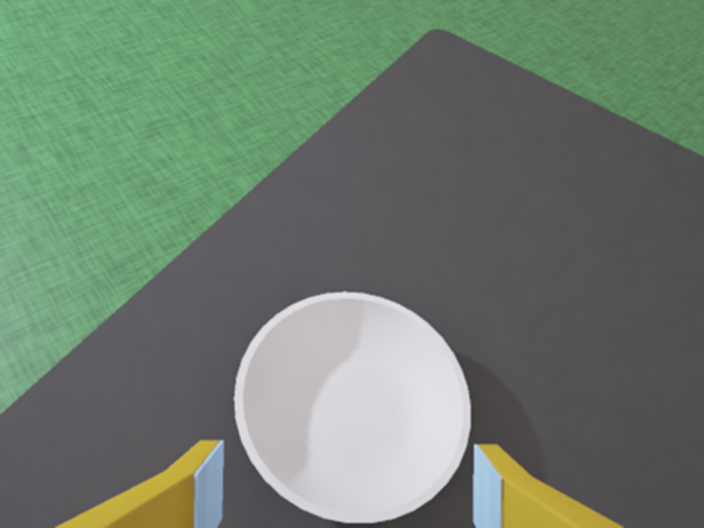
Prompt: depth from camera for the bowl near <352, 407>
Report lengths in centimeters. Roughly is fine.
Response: 23 centimeters from the camera.

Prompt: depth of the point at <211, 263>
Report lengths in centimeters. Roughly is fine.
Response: Around 27 centimeters.

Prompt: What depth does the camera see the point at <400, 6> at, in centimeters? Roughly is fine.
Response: 43 centimeters.

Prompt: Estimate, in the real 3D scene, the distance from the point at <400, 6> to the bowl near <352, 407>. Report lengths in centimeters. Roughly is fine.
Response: The distance is about 34 centimeters.

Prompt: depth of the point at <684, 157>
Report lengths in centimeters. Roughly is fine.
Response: Somewhere near 38 centimeters.

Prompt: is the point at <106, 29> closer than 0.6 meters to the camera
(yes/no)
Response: Yes

